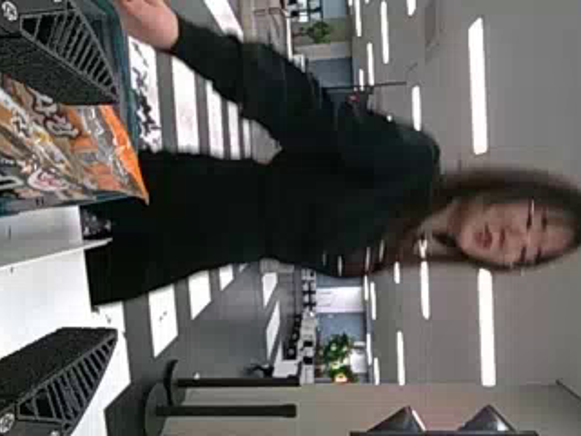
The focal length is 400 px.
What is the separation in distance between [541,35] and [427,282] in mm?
4122

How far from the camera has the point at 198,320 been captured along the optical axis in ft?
10.981

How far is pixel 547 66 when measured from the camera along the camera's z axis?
2.834 metres

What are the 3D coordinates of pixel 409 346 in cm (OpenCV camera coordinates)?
(228.6, 248.3, 777.0)

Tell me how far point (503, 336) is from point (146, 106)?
3.619 m

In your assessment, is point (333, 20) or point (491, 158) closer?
point (491, 158)

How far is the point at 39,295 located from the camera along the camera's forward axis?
47.8cm

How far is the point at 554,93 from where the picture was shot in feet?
9.089

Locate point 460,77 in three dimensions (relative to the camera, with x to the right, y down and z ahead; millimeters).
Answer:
(1875, -1565, 4465)

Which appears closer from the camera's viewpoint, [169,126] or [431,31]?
[169,126]

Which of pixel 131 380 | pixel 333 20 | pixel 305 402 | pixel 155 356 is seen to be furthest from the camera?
pixel 333 20

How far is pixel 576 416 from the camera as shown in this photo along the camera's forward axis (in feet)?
8.090

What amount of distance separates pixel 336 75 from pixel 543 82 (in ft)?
30.908

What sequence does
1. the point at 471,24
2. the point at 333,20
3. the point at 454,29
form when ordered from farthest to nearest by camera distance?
the point at 333,20 → the point at 454,29 → the point at 471,24

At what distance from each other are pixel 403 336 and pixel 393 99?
15.829 ft

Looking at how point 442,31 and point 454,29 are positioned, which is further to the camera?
point 442,31

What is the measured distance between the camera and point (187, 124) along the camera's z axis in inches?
132.35

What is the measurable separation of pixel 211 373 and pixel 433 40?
4.880 meters

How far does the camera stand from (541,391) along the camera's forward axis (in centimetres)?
277.0

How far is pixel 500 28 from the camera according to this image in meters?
3.489

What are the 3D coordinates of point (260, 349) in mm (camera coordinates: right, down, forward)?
(-487, 2106, 6275)

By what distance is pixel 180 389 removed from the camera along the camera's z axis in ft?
9.200

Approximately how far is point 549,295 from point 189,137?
10.009ft
